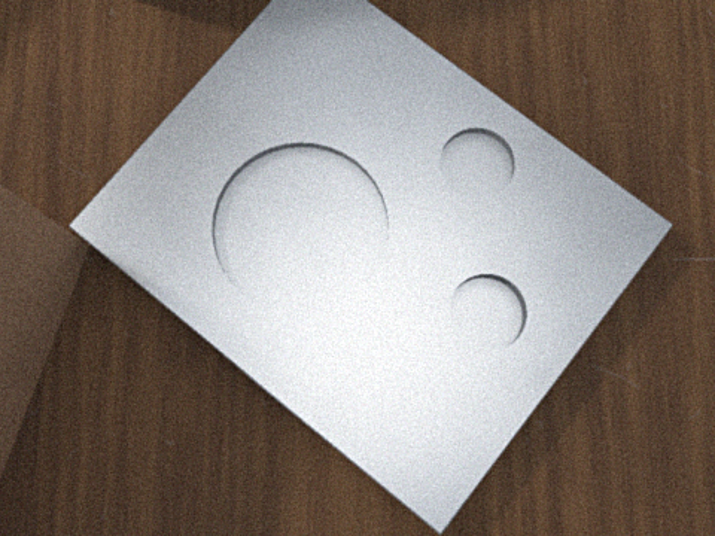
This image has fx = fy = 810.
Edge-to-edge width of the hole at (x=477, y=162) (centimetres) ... 2.3
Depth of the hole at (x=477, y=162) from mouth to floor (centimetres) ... 0.5
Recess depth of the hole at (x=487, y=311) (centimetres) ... 0.7
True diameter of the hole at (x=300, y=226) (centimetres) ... 5.4
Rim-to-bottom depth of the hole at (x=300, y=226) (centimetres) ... 0.4
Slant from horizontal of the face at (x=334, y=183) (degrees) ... 0
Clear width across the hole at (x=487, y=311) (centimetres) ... 2.3
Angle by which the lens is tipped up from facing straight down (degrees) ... 11
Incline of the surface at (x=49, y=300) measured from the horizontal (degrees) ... 90
